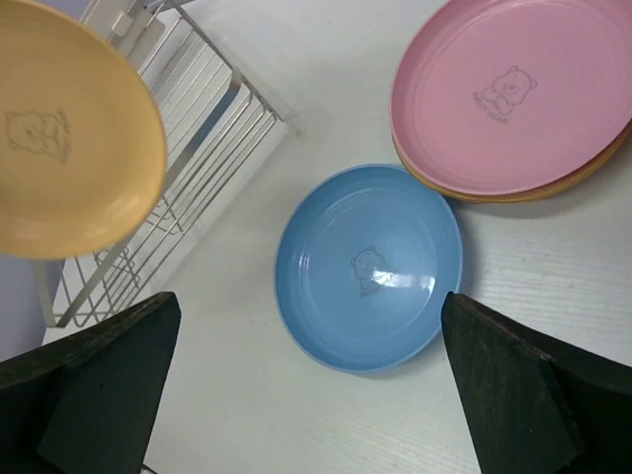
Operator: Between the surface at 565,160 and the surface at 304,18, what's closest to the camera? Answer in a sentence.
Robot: Of the surface at 565,160 and the surface at 304,18, the lower depth value goes to the surface at 565,160.
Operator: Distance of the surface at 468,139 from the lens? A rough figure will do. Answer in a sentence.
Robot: The z-distance from the camera to the surface at 468,139 is 15 inches.
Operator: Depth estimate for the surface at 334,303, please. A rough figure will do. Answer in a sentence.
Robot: The distance between the lens and the surface at 334,303 is 17 inches.
